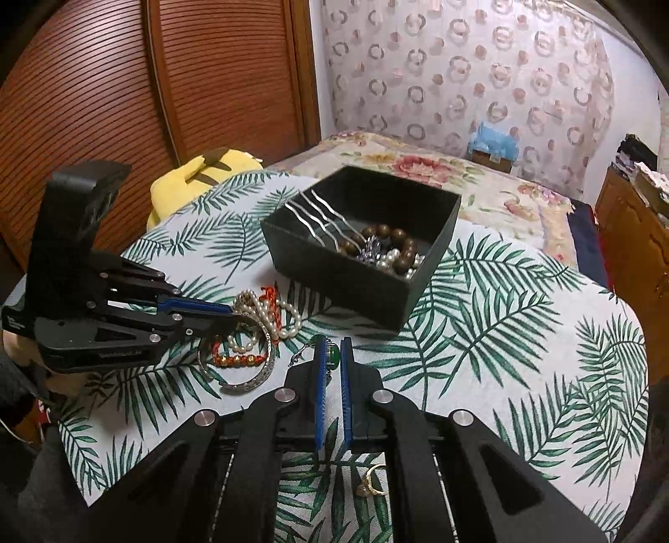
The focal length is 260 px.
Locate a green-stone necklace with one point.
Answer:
(332, 355)

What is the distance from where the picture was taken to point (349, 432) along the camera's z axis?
6.9 centimetres

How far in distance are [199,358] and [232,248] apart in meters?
0.14

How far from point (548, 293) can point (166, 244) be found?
1.493ft

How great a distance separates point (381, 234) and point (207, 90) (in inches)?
37.23

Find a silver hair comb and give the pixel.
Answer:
(326, 220)

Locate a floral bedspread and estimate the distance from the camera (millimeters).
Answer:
[481, 188], 904 millimeters

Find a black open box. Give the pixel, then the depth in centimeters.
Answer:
(347, 284), 17.9 centimeters

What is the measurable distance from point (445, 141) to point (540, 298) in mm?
1932

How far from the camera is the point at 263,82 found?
85.8 cm

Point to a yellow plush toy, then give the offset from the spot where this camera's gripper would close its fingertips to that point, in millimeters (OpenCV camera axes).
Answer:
[200, 179], offset (-368, -320, 480)

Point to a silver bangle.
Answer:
(257,378)

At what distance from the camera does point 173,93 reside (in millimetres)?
565

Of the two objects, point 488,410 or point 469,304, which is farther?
point 469,304

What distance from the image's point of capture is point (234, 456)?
0.167ft

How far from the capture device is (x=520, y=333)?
0.17 meters

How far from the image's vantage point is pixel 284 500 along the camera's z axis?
109 mm

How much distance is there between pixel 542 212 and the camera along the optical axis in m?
0.77

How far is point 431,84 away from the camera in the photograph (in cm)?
136.6

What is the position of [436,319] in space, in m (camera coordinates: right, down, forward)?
(0.080, 0.029, 0.187)

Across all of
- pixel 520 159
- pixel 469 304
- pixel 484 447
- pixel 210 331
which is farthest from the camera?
pixel 520 159

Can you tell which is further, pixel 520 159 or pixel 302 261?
pixel 520 159

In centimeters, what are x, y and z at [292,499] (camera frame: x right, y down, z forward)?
(-2.4, 12.7, 10.9)
